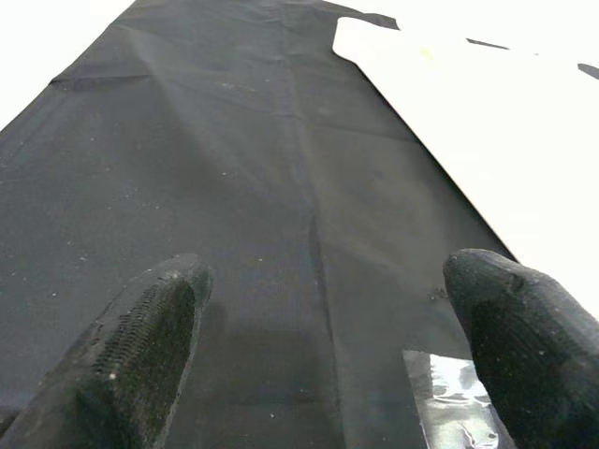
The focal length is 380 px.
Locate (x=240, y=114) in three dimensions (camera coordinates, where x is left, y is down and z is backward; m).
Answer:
(0.045, -0.078, -0.274)

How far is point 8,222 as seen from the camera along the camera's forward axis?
17.4cm

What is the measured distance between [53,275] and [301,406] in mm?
116

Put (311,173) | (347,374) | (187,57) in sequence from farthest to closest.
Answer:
1. (187,57)
2. (311,173)
3. (347,374)

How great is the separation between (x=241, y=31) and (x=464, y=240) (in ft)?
0.985

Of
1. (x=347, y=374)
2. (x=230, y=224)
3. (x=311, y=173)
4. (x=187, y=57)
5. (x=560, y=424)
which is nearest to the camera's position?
(x=560, y=424)

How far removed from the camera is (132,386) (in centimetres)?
6.2

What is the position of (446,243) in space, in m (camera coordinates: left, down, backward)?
(-0.085, 0.012, -0.224)

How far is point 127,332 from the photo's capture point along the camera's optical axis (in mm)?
64

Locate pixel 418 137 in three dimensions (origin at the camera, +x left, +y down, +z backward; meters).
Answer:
(-0.090, -0.067, -0.296)

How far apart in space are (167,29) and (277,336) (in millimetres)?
312

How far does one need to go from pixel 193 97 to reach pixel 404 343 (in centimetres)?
21.7

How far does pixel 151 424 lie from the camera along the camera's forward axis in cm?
6.8

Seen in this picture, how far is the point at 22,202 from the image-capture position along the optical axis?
18.2cm

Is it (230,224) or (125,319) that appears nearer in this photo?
(125,319)

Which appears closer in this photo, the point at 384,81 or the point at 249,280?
the point at 249,280

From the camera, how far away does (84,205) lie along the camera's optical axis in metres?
0.189

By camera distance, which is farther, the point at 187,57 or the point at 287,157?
the point at 187,57

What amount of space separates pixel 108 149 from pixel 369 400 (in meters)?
0.191

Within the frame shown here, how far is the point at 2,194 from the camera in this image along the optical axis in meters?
0.184

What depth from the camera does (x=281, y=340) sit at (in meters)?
0.164

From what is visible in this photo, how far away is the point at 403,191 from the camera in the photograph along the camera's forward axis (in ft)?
0.824

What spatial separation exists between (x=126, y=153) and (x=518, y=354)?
0.216 metres
